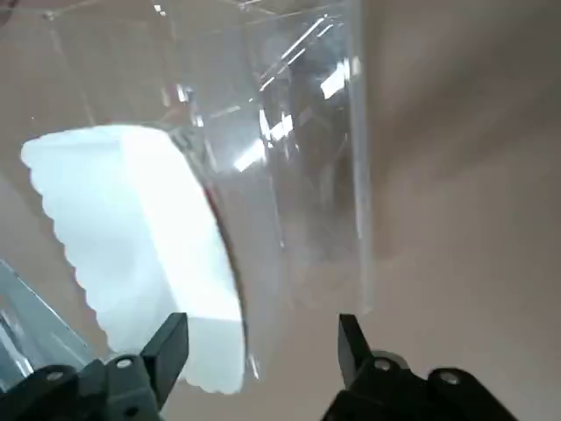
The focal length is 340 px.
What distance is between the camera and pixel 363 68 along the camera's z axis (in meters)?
0.264

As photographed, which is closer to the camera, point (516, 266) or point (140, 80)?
point (516, 266)

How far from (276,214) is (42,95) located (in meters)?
0.289

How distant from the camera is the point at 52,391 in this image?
92 mm

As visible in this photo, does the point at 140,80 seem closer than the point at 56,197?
No

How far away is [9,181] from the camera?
445 millimetres

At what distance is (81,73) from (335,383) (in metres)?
0.455

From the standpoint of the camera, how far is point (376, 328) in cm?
37.0

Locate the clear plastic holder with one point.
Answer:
(351, 175)

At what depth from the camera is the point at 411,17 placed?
0.242 m

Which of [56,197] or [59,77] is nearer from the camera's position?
[56,197]

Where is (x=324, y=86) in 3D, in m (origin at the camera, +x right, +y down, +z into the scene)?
(0.035, -0.105, 0.276)

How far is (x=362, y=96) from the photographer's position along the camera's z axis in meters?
0.271

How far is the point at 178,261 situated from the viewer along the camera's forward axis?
0.212 m

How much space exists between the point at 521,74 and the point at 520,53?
14mm

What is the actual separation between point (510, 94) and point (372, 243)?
16.2 centimetres

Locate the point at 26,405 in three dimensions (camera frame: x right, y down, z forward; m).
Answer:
(-0.064, 0.048, 0.085)

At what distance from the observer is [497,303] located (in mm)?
316
